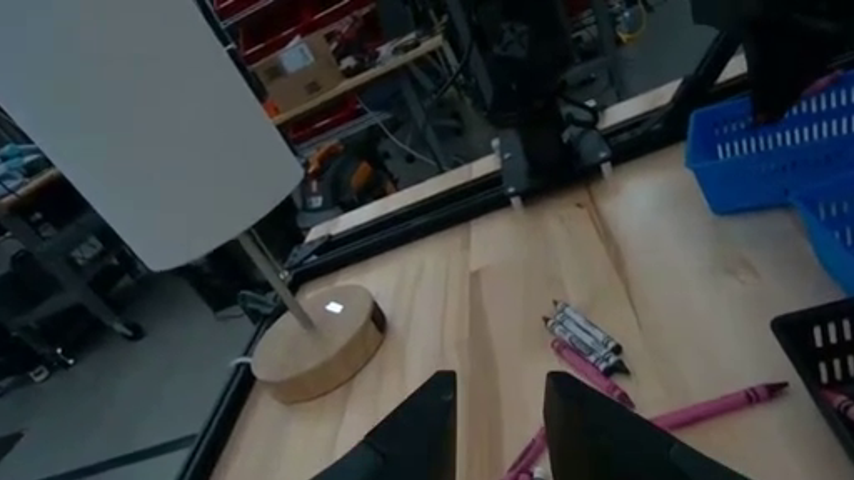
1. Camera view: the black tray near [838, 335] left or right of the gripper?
Right.
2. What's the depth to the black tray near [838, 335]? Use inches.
11.1 inches.
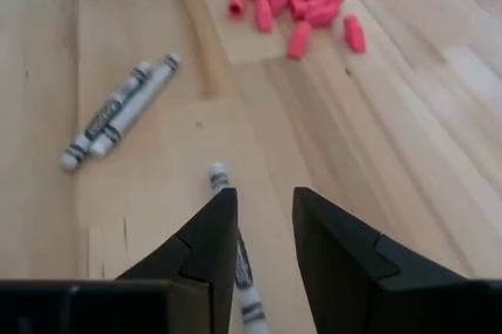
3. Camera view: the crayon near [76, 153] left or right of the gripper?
Left.
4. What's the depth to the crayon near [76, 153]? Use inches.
7.5 inches.
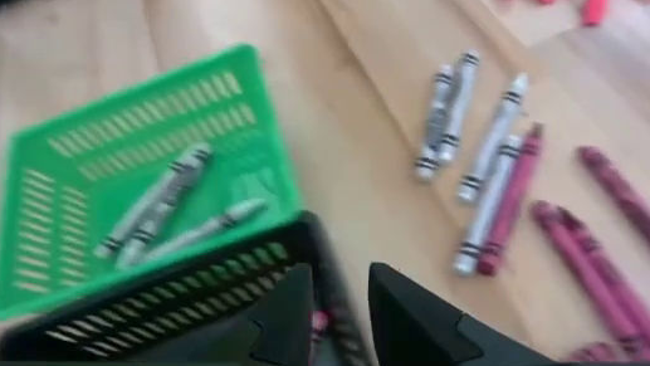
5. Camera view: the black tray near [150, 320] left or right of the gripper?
Left.
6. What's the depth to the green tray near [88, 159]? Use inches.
10.1 inches.
